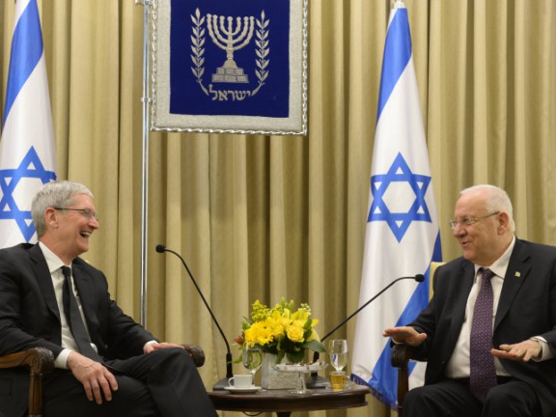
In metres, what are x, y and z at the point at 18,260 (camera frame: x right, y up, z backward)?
(-1.08, -0.21, -3.94)

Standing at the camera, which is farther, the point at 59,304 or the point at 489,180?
the point at 489,180

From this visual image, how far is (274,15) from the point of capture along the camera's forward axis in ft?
17.7

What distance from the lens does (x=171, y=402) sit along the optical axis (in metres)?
3.73

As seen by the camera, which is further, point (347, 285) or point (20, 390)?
point (347, 285)

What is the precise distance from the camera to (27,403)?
361cm

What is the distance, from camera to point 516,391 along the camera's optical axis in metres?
3.71

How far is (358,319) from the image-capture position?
539cm

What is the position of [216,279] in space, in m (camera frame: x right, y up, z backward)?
(-0.37, -0.43, -5.74)

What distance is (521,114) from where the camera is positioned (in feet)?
19.9

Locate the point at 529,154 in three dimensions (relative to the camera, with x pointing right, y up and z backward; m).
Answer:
(1.64, 0.35, -6.21)

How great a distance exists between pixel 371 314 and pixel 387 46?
1569 millimetres

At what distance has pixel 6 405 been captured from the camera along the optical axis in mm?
3654

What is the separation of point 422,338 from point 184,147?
2.20 m

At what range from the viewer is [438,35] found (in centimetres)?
601

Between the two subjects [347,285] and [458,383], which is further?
[347,285]

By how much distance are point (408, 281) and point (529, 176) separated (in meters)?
1.43

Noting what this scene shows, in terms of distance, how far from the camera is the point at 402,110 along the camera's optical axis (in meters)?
5.51

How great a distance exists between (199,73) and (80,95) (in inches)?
28.2

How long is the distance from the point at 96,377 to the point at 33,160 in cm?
176

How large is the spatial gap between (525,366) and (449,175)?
2.38 metres
